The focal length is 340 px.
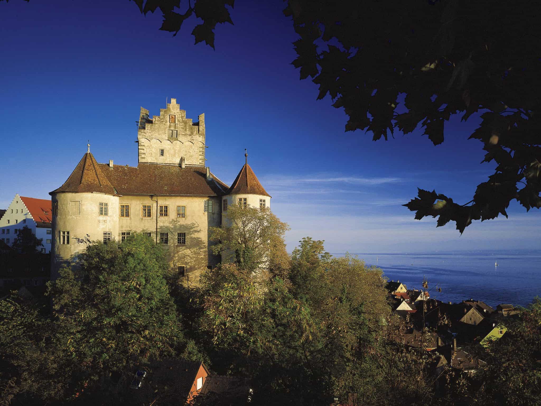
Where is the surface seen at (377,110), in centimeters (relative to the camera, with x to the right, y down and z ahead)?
(91, -79, 291)

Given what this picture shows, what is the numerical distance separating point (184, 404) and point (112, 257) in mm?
20726

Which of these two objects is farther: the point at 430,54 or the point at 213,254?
the point at 213,254

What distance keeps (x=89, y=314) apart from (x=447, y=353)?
3017 centimetres

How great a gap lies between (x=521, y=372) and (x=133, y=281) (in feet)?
68.1

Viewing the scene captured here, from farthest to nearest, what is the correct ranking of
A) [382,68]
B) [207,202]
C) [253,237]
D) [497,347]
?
[207,202], [253,237], [497,347], [382,68]

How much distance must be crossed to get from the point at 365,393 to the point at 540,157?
1441 centimetres

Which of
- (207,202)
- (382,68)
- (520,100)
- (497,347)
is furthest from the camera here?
(207,202)

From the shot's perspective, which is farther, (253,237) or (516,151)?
(253,237)

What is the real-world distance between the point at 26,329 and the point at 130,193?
13.9 metres

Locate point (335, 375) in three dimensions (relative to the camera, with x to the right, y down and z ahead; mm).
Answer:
(2439, 6420, 12758)

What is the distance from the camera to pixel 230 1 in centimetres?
234

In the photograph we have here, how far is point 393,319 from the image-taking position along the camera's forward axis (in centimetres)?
3338

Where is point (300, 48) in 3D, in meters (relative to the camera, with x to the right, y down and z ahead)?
(0.26, -1.37, 3.04)

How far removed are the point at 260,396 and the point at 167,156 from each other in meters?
34.0

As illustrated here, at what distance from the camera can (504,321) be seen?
20.2 m

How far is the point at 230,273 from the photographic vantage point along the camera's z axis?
76.9ft

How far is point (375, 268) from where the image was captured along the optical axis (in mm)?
43375

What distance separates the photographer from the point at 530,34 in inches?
80.0

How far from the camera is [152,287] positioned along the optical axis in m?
22.7

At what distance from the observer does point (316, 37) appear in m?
3.02

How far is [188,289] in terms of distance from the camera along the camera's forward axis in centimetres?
2934

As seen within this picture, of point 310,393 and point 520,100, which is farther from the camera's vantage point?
point 310,393
